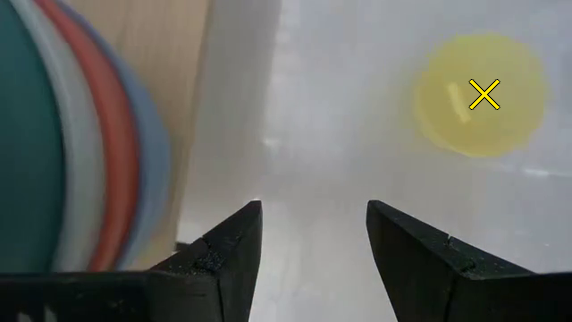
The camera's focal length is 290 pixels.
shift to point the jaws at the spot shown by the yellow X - 8.1 inches to the right, then 0.8 inches up
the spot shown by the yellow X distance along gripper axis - 9.0 inches
